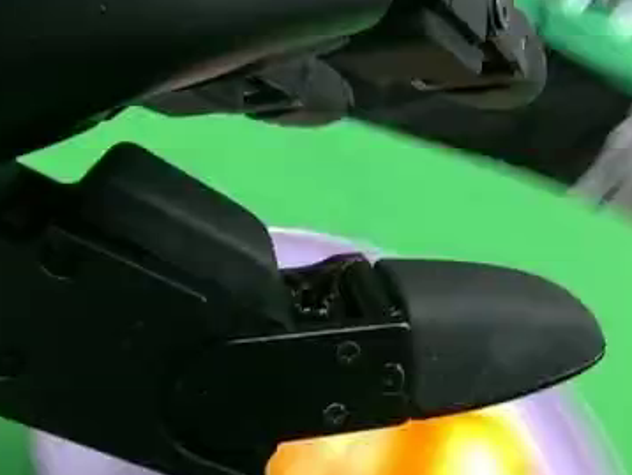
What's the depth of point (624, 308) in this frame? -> 16.7 inches.
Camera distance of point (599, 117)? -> 38.0 inches.
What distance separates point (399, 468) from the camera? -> 7.6 inches.
